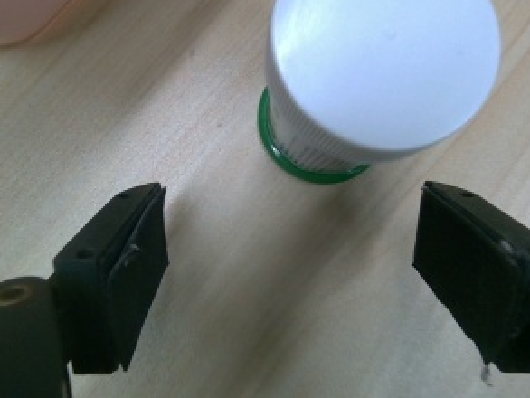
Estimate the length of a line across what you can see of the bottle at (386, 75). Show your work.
Real span: about 3.9 cm
Opposite edges: (268, 75), (496, 75)
Apparent span = 496 - 268 = 228 px
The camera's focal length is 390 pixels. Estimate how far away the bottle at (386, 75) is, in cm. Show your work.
Depth = focal length * real span / apparent span = 390 * 3.9 / 228 = 6.7 cm
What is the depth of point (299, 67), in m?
0.065
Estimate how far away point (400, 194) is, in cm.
12.2
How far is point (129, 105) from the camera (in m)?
0.120
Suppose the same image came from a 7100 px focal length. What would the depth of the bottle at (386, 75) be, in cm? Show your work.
Depth = focal length * real span / apparent span = 7100 * 3.9 / 228 = 121.4 cm
